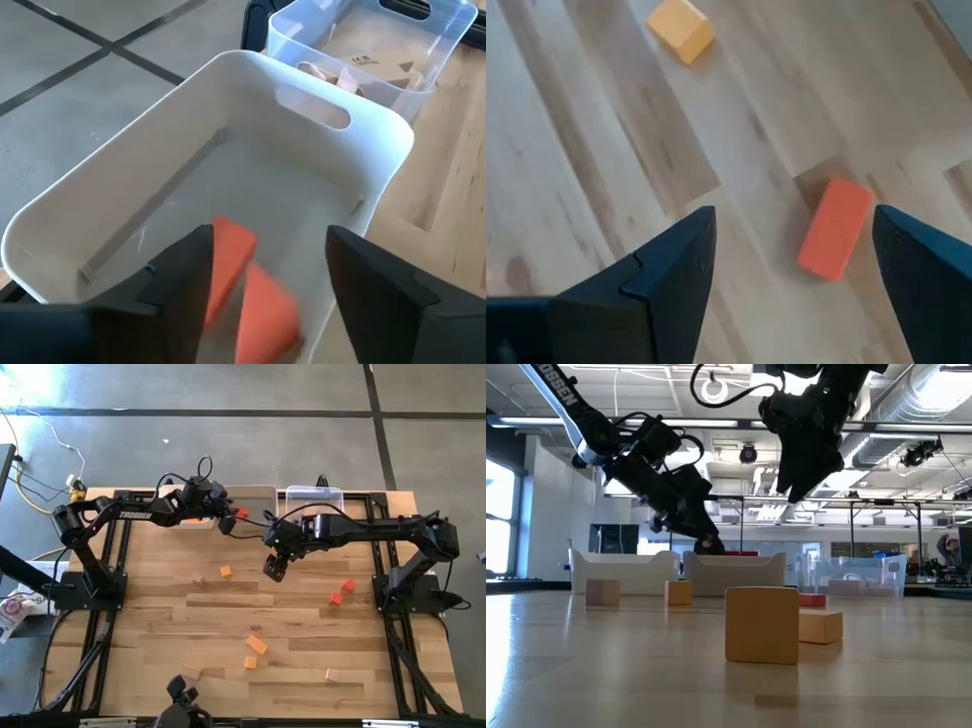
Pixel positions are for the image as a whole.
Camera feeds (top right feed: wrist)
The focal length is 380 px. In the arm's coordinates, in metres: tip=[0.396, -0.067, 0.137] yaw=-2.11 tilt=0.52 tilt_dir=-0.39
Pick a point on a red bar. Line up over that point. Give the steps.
Red bar: at (835, 227)
Where the gripper would land: (796, 218)
Gap right in the picture: about 0.023 m
Gap up in the picture: about -0.005 m
Picture right, in the arm's axes = (cos(yaw), sin(yaw)) = (cos(-2.11), sin(-2.11)) = (-0.513, -0.858)
Picture up, in the arm's axes = (-sin(yaw), cos(yaw)) = (0.858, -0.513)
Move = gap right * picture right + gap up * picture up = 0.023 * (-0.513, -0.858) + (-0.005) * (0.858, -0.513) = (-0.016, -0.017) m
New position = tip + move = (0.396, -0.067) + (-0.016, -0.017) = (0.380, -0.084) m
Distance to move = sqrt((-0.016)^2 + (-0.017)^2) = 0.023 m
Lined up to begin with (within 0.02 m)? 0.023 >= 0.02, so no
